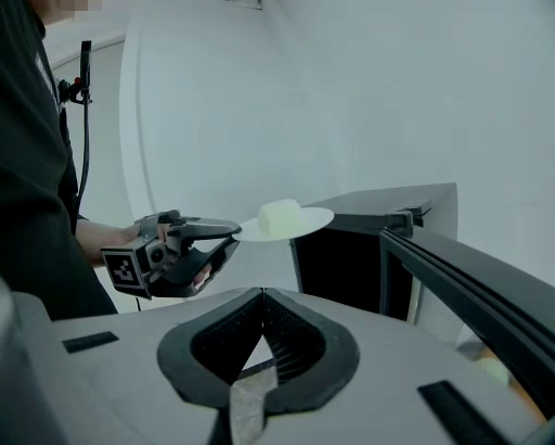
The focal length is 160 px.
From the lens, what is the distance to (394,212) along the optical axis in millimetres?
179

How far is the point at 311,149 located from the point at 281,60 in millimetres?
666

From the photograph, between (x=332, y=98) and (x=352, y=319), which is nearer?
(x=352, y=319)

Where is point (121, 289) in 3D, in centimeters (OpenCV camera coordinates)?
(-19.1, 8.8, 14.7)

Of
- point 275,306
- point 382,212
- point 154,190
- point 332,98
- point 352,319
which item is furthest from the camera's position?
point 332,98

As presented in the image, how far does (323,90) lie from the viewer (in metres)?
0.73

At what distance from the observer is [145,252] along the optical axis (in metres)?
0.16

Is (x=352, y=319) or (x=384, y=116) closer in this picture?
(x=352, y=319)

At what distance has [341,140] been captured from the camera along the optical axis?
29.88 inches

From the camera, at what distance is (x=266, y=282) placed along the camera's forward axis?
0.87 metres

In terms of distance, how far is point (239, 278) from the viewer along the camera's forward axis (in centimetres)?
80.4

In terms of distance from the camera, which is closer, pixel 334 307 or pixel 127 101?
pixel 334 307

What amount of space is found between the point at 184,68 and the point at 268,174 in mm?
767

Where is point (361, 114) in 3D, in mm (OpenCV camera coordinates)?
(393, -481, 619)

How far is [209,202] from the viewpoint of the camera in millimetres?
716

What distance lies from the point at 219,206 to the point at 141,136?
0.52 metres

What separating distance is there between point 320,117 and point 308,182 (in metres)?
0.39

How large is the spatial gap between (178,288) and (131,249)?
0.07m

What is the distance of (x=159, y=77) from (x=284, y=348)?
3.702ft

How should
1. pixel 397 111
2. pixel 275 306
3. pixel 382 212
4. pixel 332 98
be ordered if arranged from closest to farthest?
1. pixel 275 306
2. pixel 382 212
3. pixel 397 111
4. pixel 332 98

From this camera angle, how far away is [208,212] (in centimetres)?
71.9

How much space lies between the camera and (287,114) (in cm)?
82.9

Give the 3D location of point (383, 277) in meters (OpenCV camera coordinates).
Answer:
(0.130, 0.068, 0.181)
